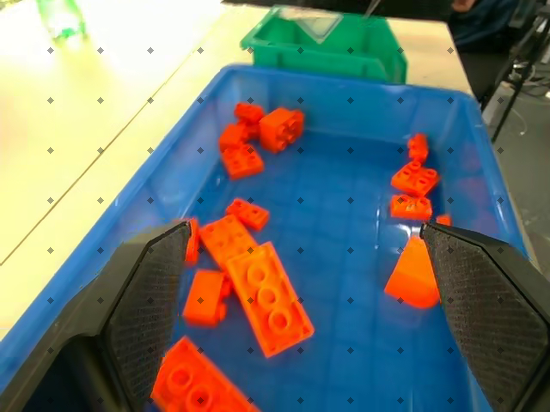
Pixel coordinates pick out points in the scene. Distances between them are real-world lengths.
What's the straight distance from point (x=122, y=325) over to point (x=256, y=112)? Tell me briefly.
The estimated distance from point (x=256, y=112) to point (x=122, y=325) is 29.6 centimeters.
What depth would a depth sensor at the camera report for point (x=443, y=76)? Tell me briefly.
Point (x=443, y=76) has a depth from the camera of 45.9 centimeters.
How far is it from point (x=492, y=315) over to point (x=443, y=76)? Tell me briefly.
The estimated distance from point (x=443, y=76) to point (x=492, y=315) is 47.8 centimeters.
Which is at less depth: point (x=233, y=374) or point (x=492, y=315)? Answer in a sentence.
Between point (x=233, y=374) and point (x=492, y=315), the one closer to the camera is point (x=492, y=315).
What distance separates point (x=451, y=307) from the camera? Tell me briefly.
Looking through the camera, point (x=451, y=307) is about 8.5 centimeters away.
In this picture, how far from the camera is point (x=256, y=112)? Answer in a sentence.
From the viewpoint of this photo, point (x=256, y=112) is 33.3 centimeters away.
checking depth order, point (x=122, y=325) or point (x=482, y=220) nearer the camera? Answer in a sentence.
Between point (x=122, y=325) and point (x=482, y=220), the one that comes first in depth is point (x=122, y=325).
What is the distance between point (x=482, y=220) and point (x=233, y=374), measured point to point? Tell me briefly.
Point (x=482, y=220) and point (x=233, y=374) are 17.9 centimeters apart.
